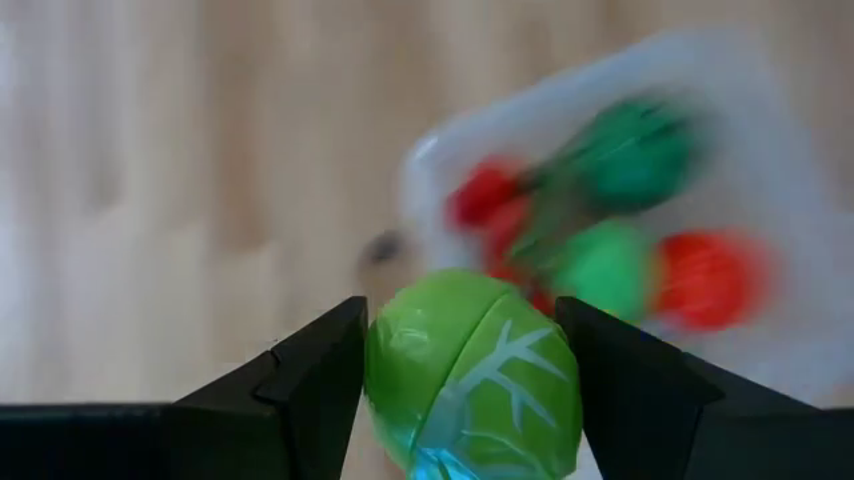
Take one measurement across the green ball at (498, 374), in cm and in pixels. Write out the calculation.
True size ≈ 4.5 cm
Endpoints: (364, 374), (578, 374)
Size in the image = 578 - 364 = 214 px
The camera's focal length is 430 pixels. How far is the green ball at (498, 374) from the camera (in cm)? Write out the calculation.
Distance from the camera = focal length · true size / size in the image = 430 · 4.5 / 214 = 9.0 cm
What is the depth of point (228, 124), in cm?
26.9
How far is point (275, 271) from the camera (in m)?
0.257
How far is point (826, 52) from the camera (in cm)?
26.2
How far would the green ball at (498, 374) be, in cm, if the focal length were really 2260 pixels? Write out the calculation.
Distance from the camera = focal length · true size / size in the image = 2260 · 4.5 / 214 = 47.5 cm
